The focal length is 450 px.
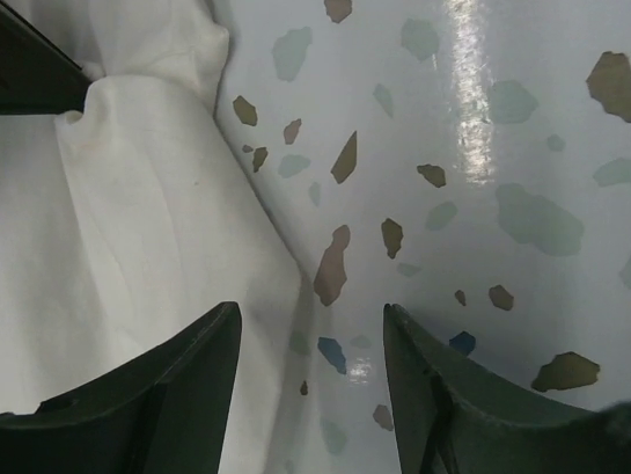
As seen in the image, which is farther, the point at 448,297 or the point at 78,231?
the point at 78,231

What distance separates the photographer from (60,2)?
0.729 ft

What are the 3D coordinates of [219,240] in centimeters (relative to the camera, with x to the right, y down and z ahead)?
(-3.4, 0.1, 16.3)

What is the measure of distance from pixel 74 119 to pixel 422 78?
0.151 metres

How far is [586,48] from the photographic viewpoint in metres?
0.117

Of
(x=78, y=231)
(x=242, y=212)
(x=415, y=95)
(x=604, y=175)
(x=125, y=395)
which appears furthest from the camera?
(x=78, y=231)

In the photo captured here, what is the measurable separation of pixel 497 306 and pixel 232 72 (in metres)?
0.129

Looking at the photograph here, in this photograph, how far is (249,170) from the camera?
0.179 metres

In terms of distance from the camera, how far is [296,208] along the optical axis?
0.170m

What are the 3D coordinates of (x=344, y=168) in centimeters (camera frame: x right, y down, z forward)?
(1.0, -2.4, 15.8)

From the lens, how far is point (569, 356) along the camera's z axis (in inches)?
5.09

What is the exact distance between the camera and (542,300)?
0.131m

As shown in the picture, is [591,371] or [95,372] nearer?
[591,371]

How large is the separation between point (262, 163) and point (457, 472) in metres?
0.134

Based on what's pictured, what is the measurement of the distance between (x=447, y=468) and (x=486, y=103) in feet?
0.337

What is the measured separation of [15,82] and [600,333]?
223 mm

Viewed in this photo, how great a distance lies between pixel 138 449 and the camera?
0.071 m

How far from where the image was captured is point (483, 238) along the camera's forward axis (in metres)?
0.137

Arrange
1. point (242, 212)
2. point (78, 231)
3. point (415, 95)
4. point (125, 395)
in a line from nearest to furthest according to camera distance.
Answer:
point (125, 395) → point (415, 95) → point (242, 212) → point (78, 231)

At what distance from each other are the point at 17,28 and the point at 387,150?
14.2cm

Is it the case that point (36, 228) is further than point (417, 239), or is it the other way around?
point (36, 228)

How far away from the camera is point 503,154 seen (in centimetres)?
13.1

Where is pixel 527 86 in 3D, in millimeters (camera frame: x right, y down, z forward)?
(61, -43, 125)
